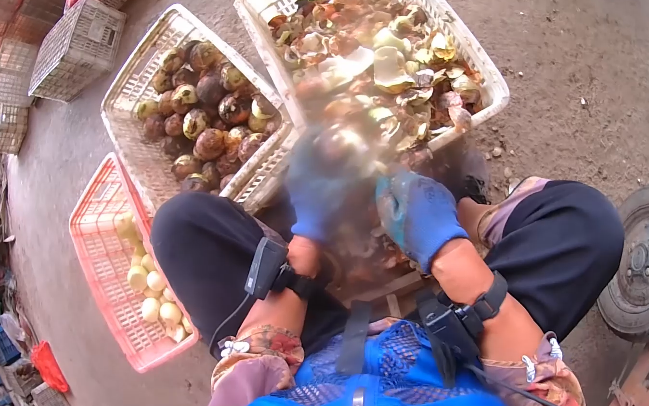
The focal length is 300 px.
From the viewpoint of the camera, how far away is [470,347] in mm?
255

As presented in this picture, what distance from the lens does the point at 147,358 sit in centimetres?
64.1

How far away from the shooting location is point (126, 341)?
629 mm

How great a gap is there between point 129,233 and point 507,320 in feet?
3.283

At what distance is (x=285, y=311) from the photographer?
1.128 ft

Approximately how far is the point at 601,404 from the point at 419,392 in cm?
120.2

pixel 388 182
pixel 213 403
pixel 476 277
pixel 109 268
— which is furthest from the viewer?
pixel 109 268

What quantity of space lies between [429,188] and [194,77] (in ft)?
2.120

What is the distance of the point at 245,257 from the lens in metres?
0.345

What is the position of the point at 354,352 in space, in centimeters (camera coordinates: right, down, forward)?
(3.2, 17.3, 31.1)

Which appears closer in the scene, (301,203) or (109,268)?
(301,203)

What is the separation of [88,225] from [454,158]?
3.544 ft

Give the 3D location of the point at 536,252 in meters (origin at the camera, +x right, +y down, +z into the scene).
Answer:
(0.241, 0.054, 0.271)

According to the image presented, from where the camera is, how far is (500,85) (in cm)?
38.8

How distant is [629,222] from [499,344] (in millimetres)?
608

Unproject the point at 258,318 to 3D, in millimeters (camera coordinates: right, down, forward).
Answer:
(-84, 142, 345)

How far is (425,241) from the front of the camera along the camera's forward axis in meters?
0.296

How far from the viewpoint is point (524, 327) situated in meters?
0.243

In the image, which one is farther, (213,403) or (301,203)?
(301,203)

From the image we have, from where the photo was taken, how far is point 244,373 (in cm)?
24.7

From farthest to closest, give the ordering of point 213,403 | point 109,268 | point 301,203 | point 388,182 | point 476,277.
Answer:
point 109,268
point 301,203
point 388,182
point 476,277
point 213,403

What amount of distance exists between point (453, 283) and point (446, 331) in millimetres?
51

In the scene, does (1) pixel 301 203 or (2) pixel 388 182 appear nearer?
(2) pixel 388 182
